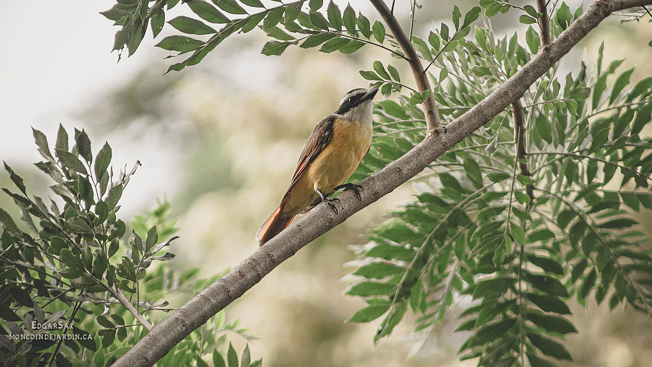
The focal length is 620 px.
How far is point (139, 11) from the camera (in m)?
0.43
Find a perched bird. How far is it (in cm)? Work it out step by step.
Location: (326, 161)
Opposite edges: (262, 243), (377, 89)
Size in pixels = sqrt((377 - 262)^2 + (243 - 89)^2) = 192 px
Real size: about 21.0 cm
Depth = focal length * real size / size in pixels = 620 * 21.0 / 192 = 67.8 cm
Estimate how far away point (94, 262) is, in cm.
43.4
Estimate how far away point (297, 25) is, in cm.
47.0
